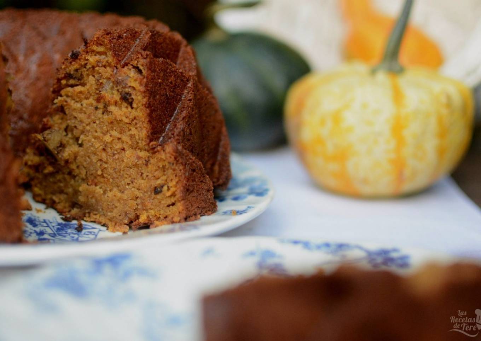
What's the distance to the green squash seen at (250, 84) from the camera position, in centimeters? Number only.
49
